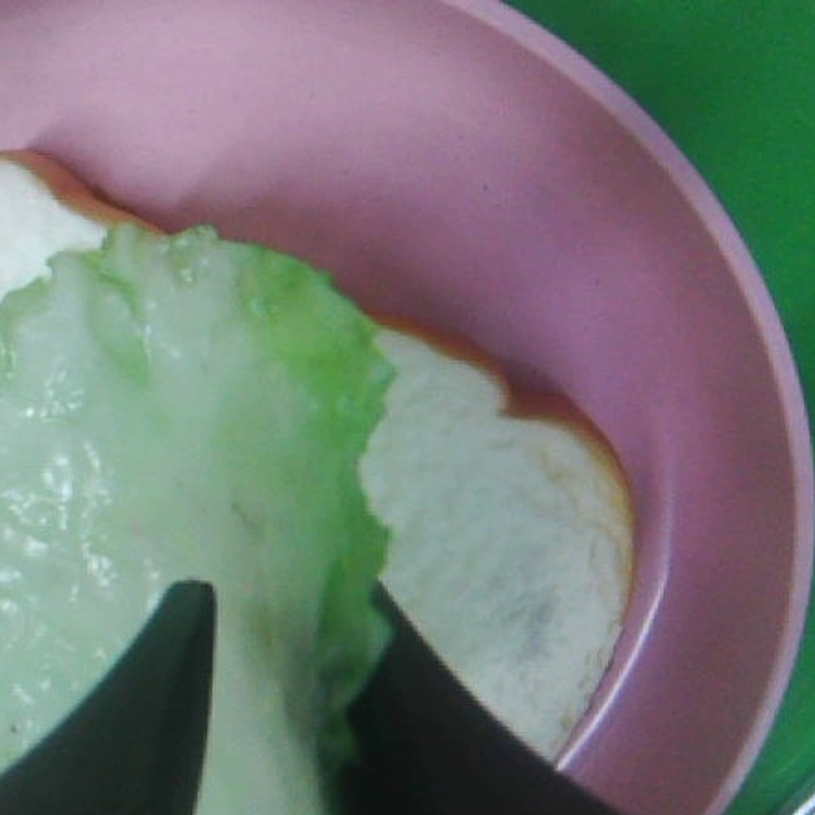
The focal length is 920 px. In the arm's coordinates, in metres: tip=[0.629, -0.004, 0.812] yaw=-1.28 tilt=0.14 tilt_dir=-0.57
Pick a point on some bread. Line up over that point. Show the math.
Bread: at (496, 536)
Spot straight below the gripper: (237, 496)
Error right in the picture ≈ 0.041 m
Error up in the picture ≈ 0.001 m
Picture right, in the arm's axes = (cos(yaw), sin(yaw)) = (cos(-1.28), sin(-1.28)) = (0.287, -0.958)
Picture up, in the arm's axes = (-sin(yaw), cos(yaw)) = (0.958, 0.287)
Move = error right × picture right + error up × picture up = 0.041 × (0.287, -0.958) + 0.001 × (0.958, 0.287) = (0.013, -0.039) m
Goal = tip + move = (0.629, -0.004) + (0.013, -0.039) = (0.642, -0.043) m
Length of the move = √(0.013² + (-0.039)²) = 0.041 m
Lined up already (within 0.02 m)? 0.041 ≥ 0.02, so no
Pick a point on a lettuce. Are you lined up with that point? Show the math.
Lettuce: at (128, 464)
Spot straight below the gripper: (237, 496)
Error right in the picture ≈ -0.018 m
Error up in the picture ≈ 0.022 m
Picture right, in the arm's axes = (cos(yaw), sin(yaw)) = (cos(-1.28), sin(-1.28)) = (0.287, -0.958)
Picture up, in the arm's axes = (-sin(yaw), cos(yaw)) = (0.958, 0.287)
Move = error right × picture right + error up × picture up = -0.018 × (0.287, -0.958) + 0.022 × (0.958, 0.287) = (0.016, 0.024) m
Goal = tip + move = (0.629, -0.004) + (0.016, 0.024) = (0.645, 0.020) m
Length of the move = √(0.016² + 0.024²) = 0.029 m
Lined up (within 0.02 m)? 0.029 ≥ 0.02, so no
